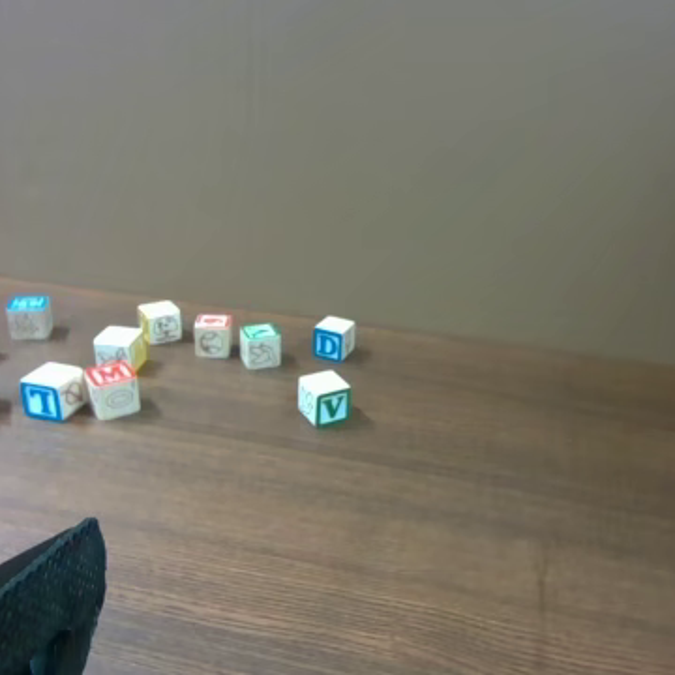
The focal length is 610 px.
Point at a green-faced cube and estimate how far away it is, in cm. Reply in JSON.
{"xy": [323, 390], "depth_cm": 45.4}
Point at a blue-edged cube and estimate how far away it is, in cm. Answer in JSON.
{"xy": [336, 329], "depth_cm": 55.2}
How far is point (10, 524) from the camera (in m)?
0.344
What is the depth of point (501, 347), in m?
0.621
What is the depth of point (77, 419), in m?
0.442
